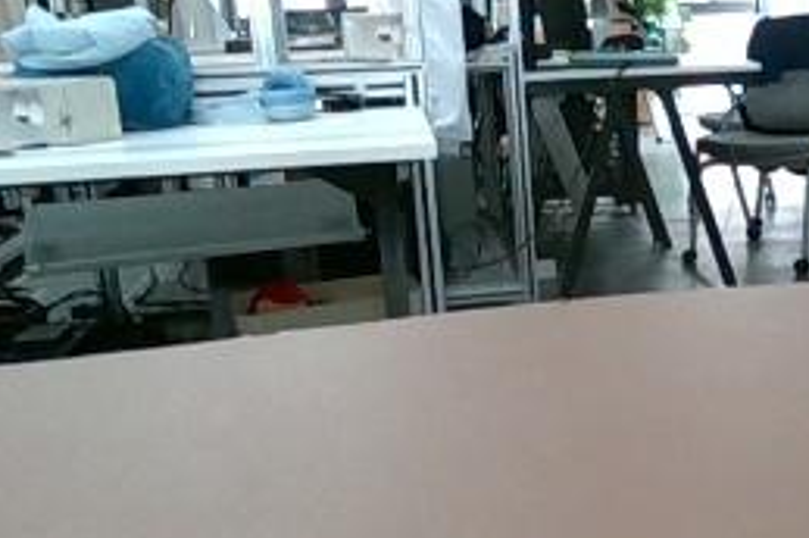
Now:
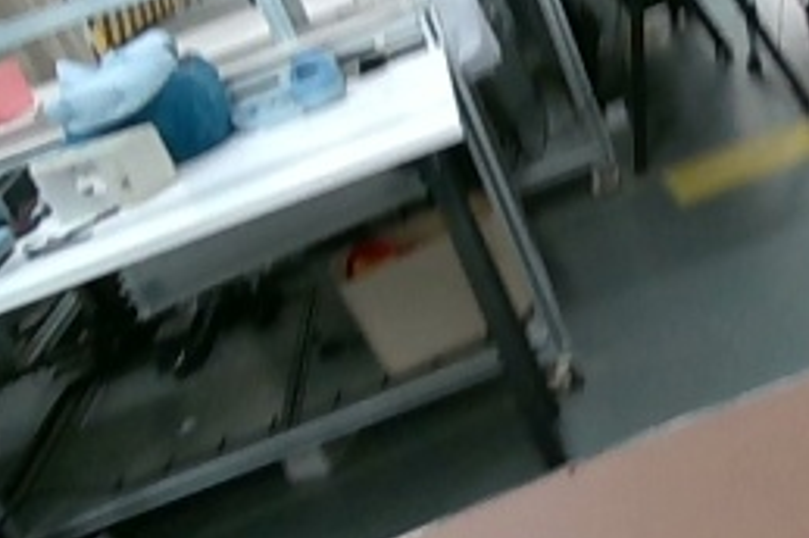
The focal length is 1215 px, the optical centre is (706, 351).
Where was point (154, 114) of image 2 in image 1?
[117, 71]
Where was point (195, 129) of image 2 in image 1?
[152, 100]
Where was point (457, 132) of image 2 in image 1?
[423, 153]
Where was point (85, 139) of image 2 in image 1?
[37, 74]
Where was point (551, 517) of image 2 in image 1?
[537, 323]
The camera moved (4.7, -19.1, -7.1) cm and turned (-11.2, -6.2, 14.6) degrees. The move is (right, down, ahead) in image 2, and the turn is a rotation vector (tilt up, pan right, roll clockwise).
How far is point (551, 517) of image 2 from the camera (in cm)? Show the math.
Same point in image 1: (537, 323)
Lens distortion: small
With the camera's turn undone = (537, 323) rotated by (11.2, 6.2, -14.6) degrees = (634, 113)
Parallax in y = 113 − 517 = -404 px
Pixels from centre = 113 − 351 = -238 px
Depth = (focal length × move down − pixels from centre × move ahead) / parallax = (1215 × (-19.1) − (-238) × (-7.1)) / (-404) = (-23206.5 − 1689.8) / (-404) = -24896.3 / (-404) = 61.6 cm
